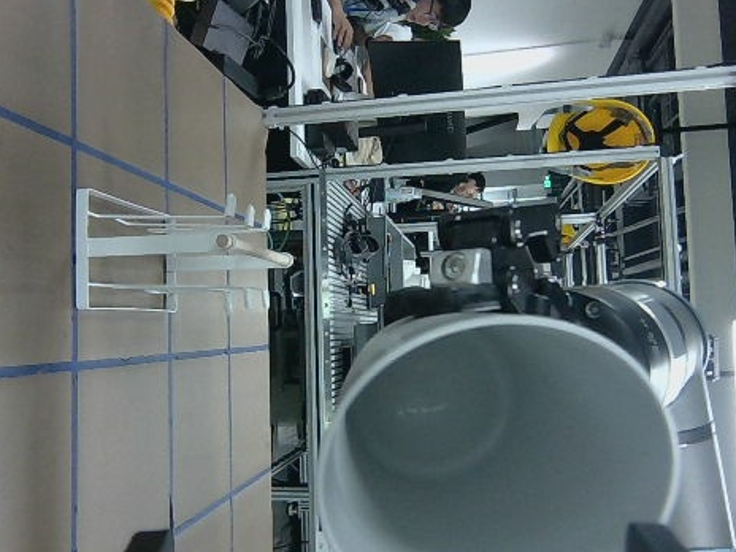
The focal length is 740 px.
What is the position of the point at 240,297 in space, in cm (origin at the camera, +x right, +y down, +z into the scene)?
(-21.5, 3.6, 124.5)

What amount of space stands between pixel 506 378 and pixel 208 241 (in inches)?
21.16

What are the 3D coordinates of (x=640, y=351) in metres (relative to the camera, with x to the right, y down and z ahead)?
(0.125, 0.035, 0.344)

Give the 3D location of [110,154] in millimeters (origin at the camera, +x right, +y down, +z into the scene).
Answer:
(-294, -138, 837)

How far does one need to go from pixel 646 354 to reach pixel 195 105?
88.0cm

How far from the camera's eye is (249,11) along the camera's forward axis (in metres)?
1.526

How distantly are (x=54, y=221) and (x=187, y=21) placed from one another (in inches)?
28.76

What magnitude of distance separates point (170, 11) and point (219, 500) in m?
0.808

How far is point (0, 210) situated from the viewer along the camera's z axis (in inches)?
25.46

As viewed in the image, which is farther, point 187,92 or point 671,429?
point 187,92

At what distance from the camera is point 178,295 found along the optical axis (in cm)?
100.8

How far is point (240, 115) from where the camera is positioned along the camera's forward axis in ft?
4.222

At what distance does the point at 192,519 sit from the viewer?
1040mm

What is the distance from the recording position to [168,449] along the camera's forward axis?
0.968 m

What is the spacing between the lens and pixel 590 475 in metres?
0.226

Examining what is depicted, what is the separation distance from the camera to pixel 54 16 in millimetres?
735

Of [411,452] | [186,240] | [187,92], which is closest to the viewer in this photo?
[411,452]

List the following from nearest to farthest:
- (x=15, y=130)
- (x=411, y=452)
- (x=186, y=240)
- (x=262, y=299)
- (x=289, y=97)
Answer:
(x=411, y=452), (x=15, y=130), (x=186, y=240), (x=262, y=299), (x=289, y=97)

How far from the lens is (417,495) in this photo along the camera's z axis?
0.842 ft

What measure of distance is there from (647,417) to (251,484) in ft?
3.798

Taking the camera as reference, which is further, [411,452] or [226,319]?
[226,319]

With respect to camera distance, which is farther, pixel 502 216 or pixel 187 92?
pixel 187 92

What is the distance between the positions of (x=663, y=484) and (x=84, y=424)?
2.266 ft
